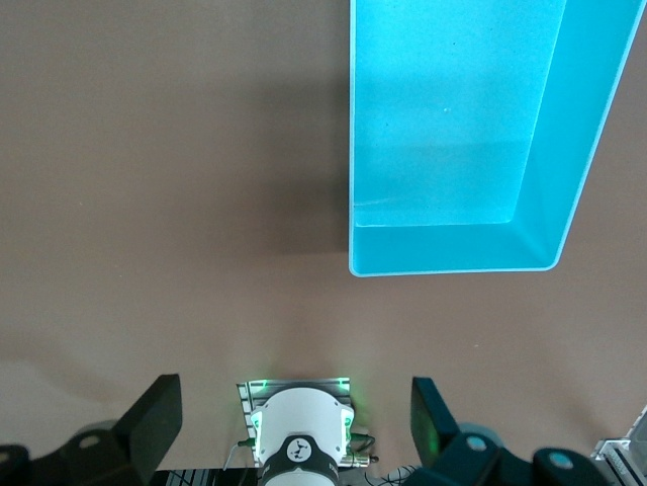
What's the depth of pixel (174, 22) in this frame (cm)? 39.7 centimetres
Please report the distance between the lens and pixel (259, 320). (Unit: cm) 60.3 centimetres
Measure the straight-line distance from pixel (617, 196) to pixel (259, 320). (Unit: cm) 52.8 centimetres
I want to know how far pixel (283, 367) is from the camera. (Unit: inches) 25.9 inches
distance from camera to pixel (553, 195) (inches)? 17.3 inches
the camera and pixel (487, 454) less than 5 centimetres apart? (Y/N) N
